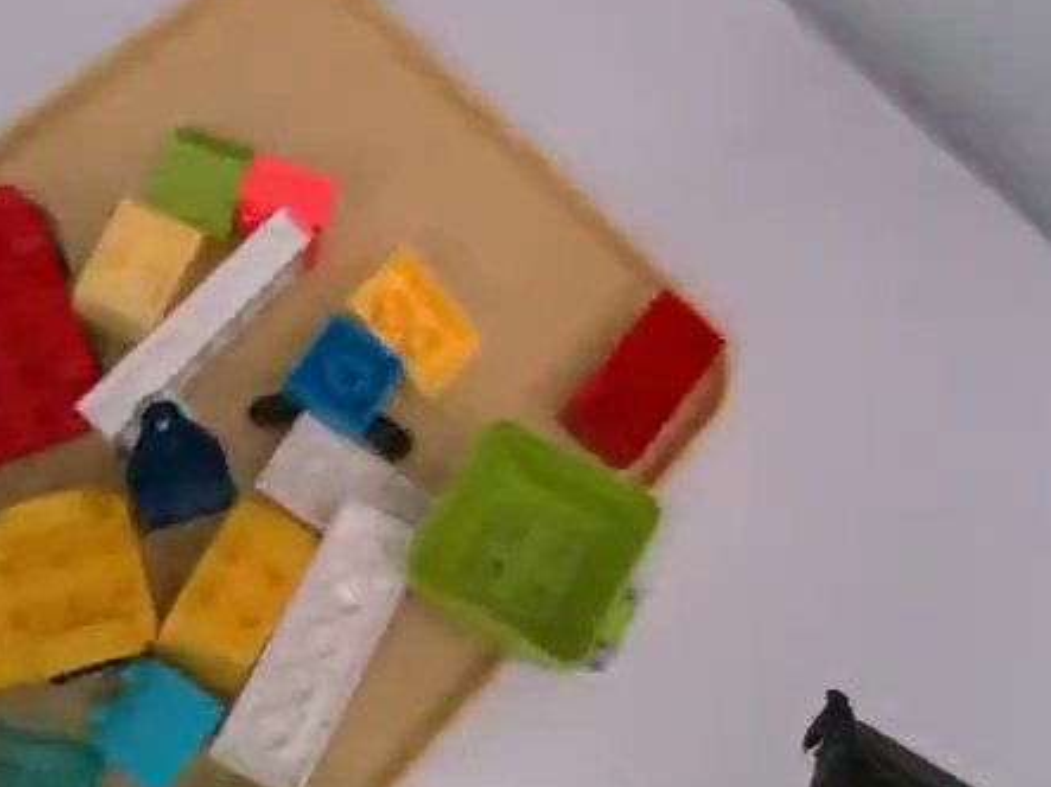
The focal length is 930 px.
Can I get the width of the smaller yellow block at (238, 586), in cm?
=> About 3.2 cm across.
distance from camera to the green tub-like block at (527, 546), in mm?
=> About 317 mm.
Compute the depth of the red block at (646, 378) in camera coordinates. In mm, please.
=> Maybe 347 mm.
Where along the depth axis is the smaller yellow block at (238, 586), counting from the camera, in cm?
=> It's roughly 30.6 cm from the lens.
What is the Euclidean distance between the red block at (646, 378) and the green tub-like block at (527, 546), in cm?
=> Around 8.3 cm, point to point.
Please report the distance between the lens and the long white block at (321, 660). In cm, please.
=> Somewhere near 30.6 cm.
